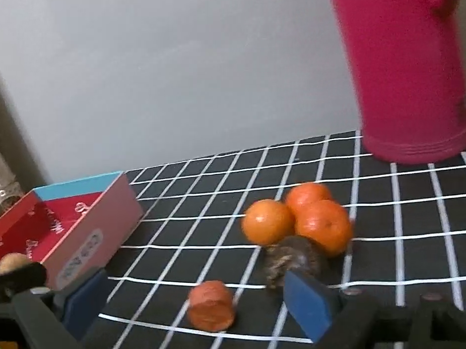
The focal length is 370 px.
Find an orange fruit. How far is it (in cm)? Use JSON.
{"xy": [267, 222], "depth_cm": 28.1}
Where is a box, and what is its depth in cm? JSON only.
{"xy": [62, 242], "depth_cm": 31.0}
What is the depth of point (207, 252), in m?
0.324
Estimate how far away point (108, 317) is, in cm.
29.0
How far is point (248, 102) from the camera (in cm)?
49.5
